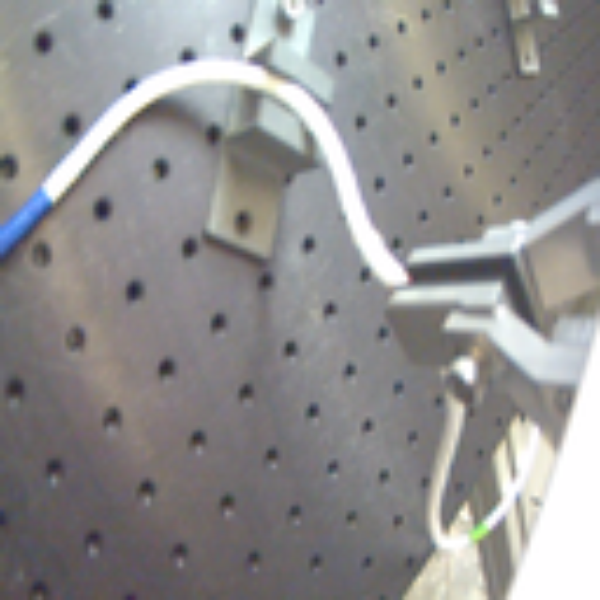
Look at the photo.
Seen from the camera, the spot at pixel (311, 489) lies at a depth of 21.2 cm.
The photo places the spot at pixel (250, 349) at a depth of 19.4 cm.
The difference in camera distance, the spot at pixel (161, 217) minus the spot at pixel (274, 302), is -2.9 cm.
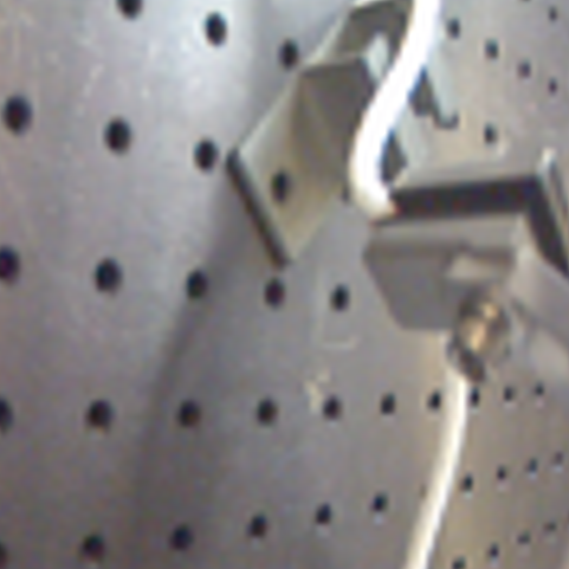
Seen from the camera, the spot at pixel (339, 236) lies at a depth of 19.5 cm.
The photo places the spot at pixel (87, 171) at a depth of 14.5 cm.
